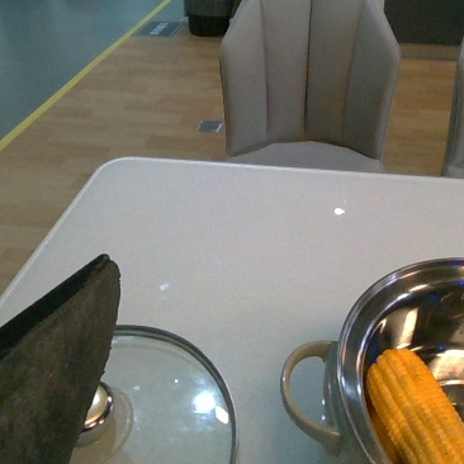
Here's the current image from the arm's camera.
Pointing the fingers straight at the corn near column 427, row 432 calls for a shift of 3.3 inches right and 9.0 inches down.
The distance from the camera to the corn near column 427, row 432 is 12.4 inches.
